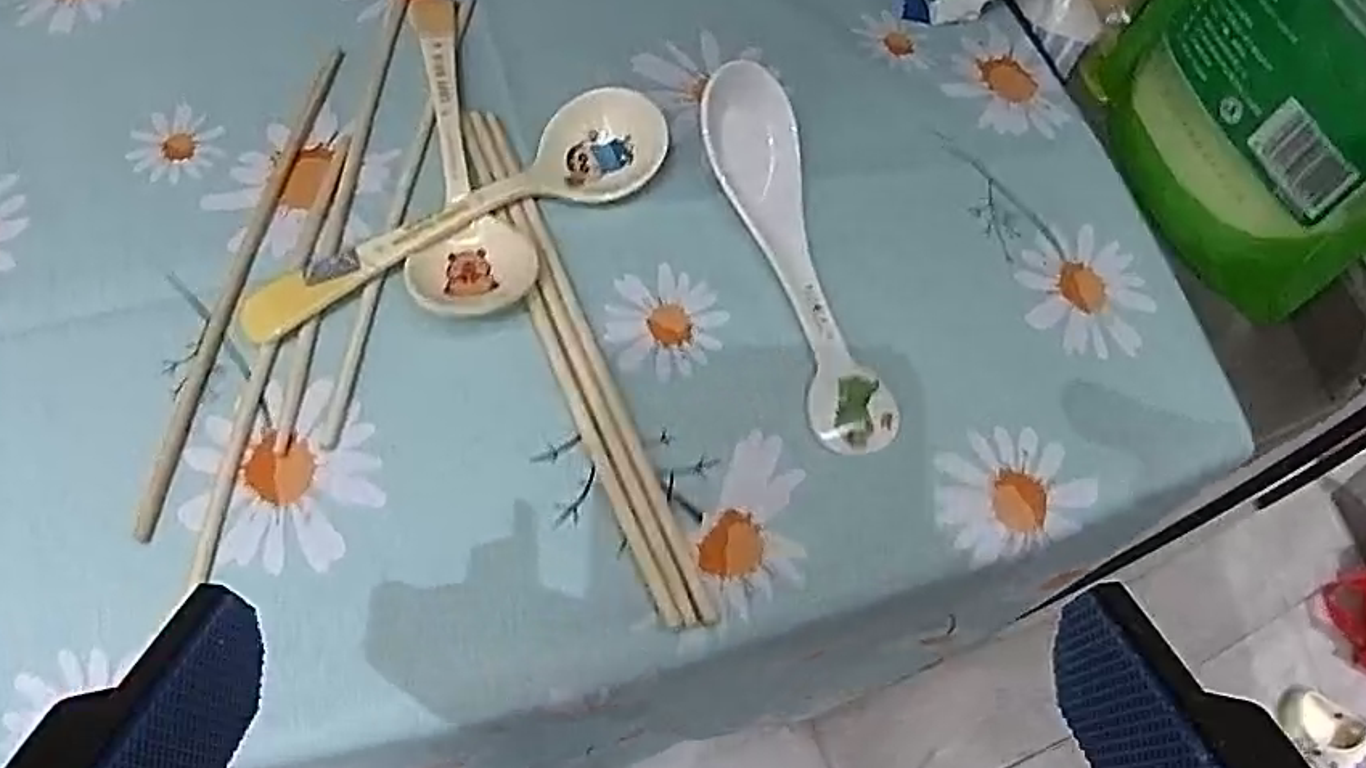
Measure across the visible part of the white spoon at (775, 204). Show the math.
Actual size ≈ 14.2 cm
Endpoints: (726, 62), (862, 454)
Size in pixels = √((862 − 726)² + (454 − 62)²) = 415 px
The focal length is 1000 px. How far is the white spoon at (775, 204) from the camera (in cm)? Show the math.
Distance = focal length × actual size ÷ size in pixels = 1000 × 14.2 ÷ 415 = 34.2 cm
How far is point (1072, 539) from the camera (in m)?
0.314
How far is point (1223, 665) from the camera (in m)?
1.234
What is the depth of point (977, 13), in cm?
42.2
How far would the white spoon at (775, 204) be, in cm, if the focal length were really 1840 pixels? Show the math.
Distance = focal length × actual size ÷ size in pixels = 1840 × 14.2 ÷ 415 = 63.0 cm
